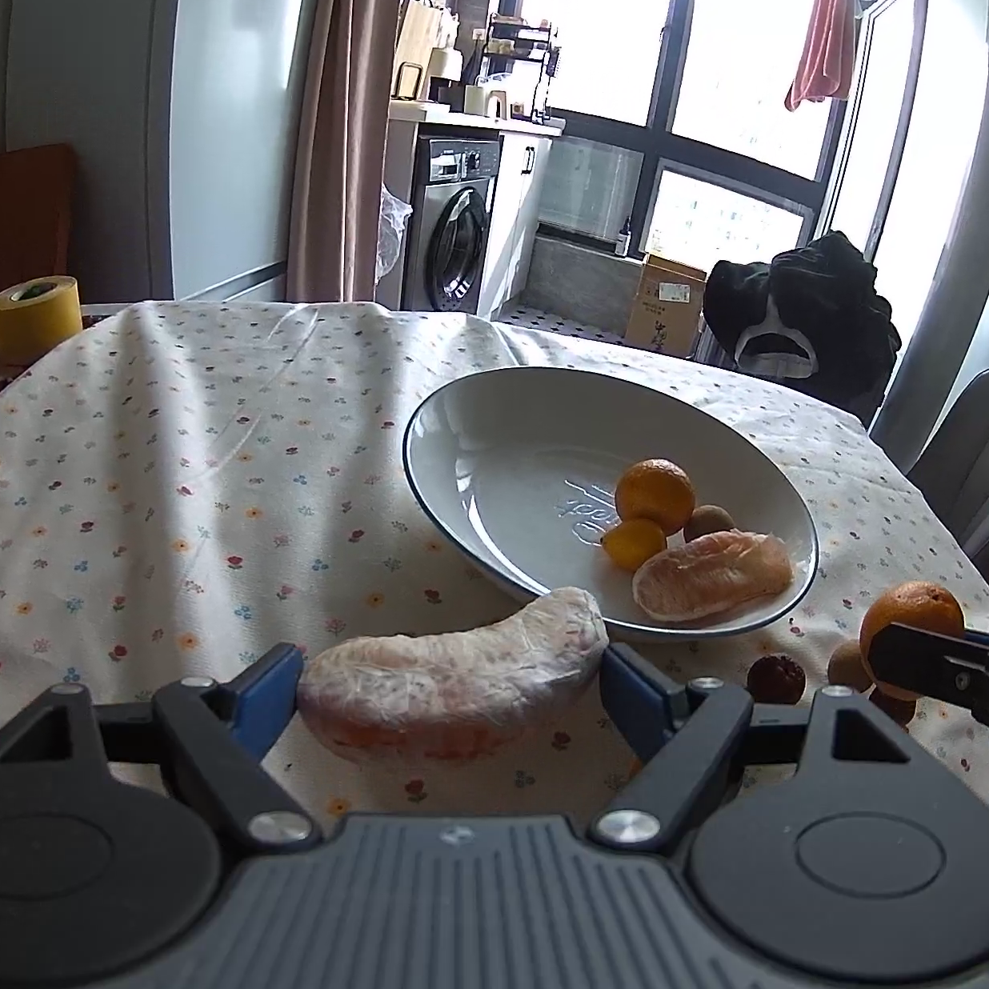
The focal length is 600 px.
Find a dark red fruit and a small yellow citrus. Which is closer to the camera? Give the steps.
Dark red fruit: at (775, 676), depth ≈ 20.7 cm
Small yellow citrus: at (631, 542), depth ≈ 25.3 cm
Comparison: 20.7 < 25.3
Closer: dark red fruit
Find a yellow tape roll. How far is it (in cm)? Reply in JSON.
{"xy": [36, 316], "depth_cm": 35.1}
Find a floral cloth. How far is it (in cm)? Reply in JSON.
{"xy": [142, 490], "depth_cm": 25.7}
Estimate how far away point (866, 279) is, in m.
0.932
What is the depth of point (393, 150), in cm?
133.5
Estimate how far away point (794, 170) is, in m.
1.973
